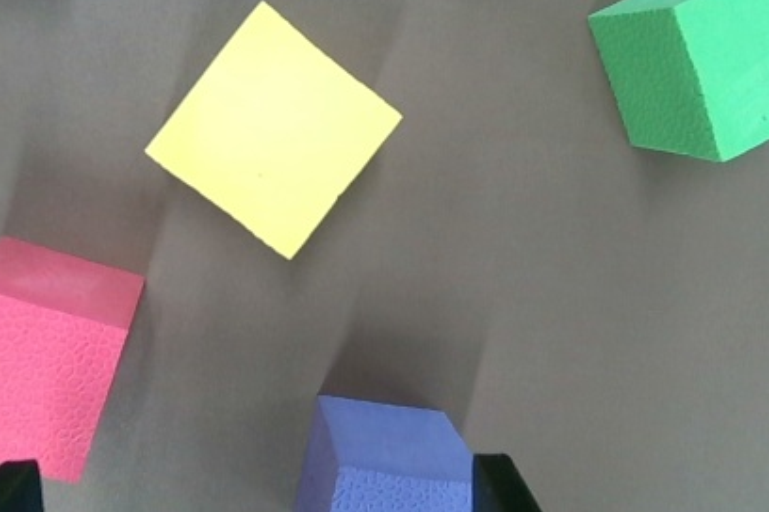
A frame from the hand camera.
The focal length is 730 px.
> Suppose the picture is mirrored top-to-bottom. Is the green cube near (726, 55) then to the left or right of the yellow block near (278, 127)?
right
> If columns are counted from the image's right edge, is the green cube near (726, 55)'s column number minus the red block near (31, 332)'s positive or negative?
negative
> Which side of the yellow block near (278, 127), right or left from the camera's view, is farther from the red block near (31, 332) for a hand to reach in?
right
